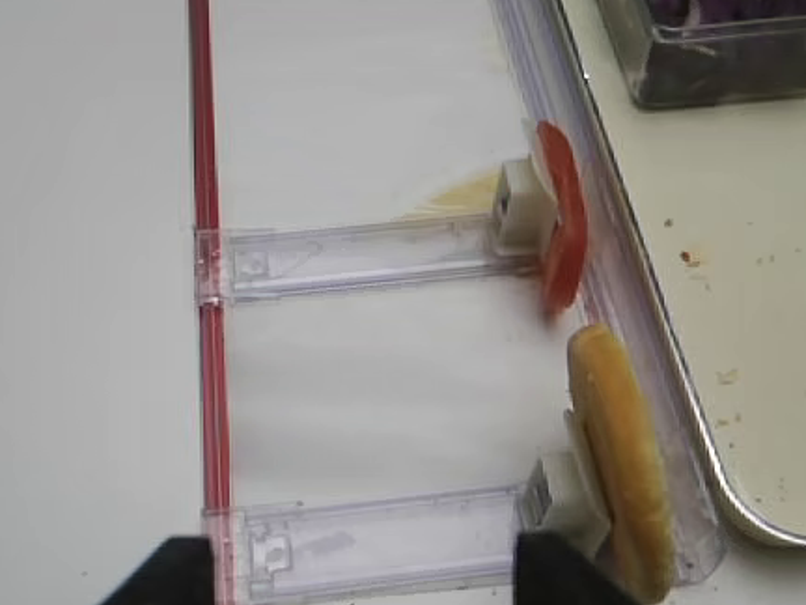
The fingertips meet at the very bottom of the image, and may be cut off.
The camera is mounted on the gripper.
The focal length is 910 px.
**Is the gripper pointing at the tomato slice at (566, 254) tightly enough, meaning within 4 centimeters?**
no

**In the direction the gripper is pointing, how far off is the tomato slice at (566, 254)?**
9.7 inches

